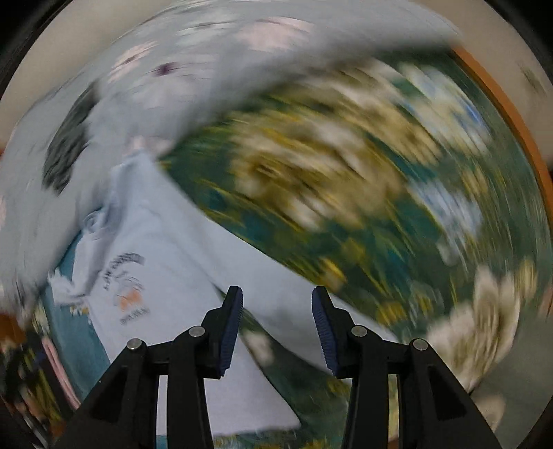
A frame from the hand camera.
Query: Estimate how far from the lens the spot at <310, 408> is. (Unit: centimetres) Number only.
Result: 23.0
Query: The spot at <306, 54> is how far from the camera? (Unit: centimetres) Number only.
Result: 23.0
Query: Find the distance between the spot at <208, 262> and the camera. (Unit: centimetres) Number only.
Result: 26.7
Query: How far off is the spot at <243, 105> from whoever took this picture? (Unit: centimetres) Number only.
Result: 28.2
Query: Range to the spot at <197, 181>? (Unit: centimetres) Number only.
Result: 28.4
